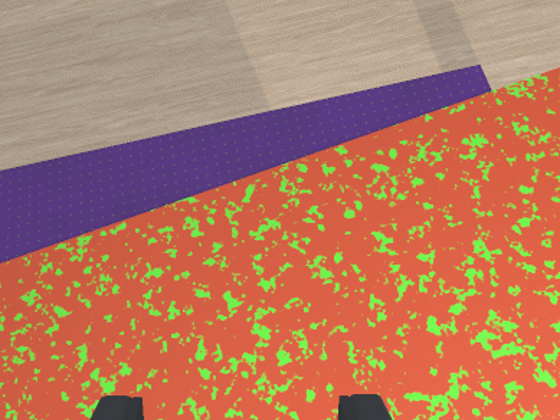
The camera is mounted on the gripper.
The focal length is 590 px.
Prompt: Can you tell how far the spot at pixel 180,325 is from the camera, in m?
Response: 0.384 metres

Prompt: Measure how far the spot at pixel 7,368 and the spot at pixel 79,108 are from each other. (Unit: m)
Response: 1.426 metres

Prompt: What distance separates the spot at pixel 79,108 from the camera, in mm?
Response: 1690 millimetres

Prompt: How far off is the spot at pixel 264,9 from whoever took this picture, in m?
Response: 1.791 metres

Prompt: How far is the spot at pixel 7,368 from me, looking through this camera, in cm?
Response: 38.2 centimetres

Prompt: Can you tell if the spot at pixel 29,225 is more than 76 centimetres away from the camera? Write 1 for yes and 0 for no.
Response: 0

